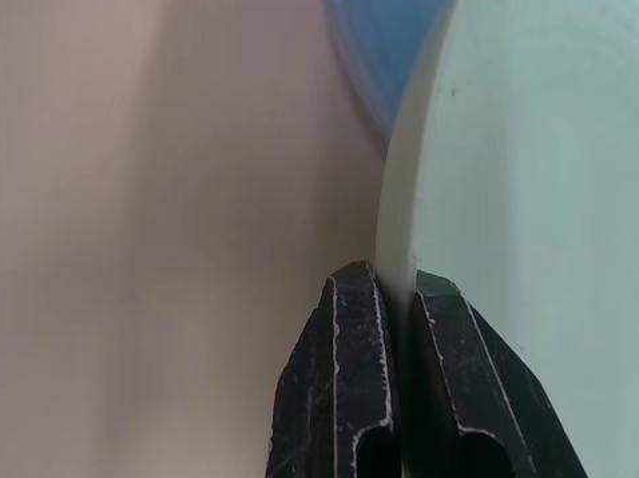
Estimate depth: pixel x=452, y=293. -> 0.079 m
Give me the depth of the green plate at x=588, y=211. -> 0.142 m
Determine the distance from pixel x=133, y=51 to the green plate at x=588, y=211. -> 0.129 m
Does the camera see pixel x=247, y=152 at a greater distance than pixel x=483, y=470? -> yes
Please report the distance between the lens and pixel x=611, y=3. -> 0.146 m
From pixel x=483, y=470, how far is pixel x=247, y=152? -> 0.103 m
